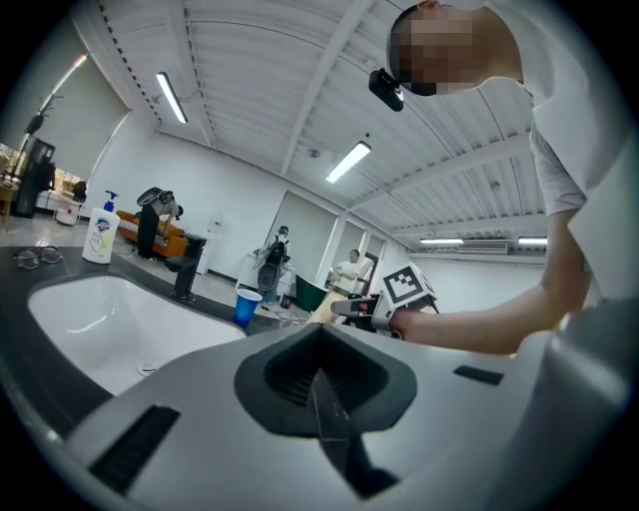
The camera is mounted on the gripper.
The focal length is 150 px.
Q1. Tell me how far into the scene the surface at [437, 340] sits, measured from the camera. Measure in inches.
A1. 6.7 in.

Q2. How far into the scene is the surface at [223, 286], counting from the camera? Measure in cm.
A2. 253.2 cm.

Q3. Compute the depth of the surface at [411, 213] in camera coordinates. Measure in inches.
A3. 117.0 in.

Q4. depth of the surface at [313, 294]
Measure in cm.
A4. 298.7 cm.

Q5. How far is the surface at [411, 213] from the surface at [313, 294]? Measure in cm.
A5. 277.7 cm.

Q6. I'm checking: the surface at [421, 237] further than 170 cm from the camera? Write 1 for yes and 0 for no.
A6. 1

